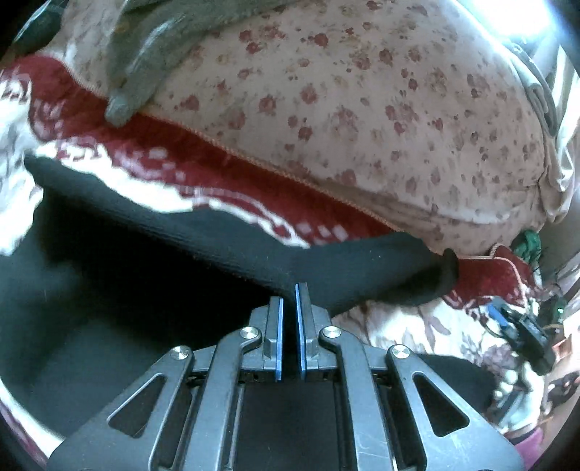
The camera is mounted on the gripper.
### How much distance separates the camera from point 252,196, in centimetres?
Approx. 26.9 cm.

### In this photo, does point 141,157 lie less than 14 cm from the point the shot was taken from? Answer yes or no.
No.

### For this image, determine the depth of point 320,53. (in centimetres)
Approx. 25.0 cm.

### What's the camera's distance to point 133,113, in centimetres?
Approx. 23.9 cm.

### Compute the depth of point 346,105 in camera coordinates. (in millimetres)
Approx. 282 mm.

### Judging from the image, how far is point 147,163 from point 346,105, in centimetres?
Approx. 28.5 cm.

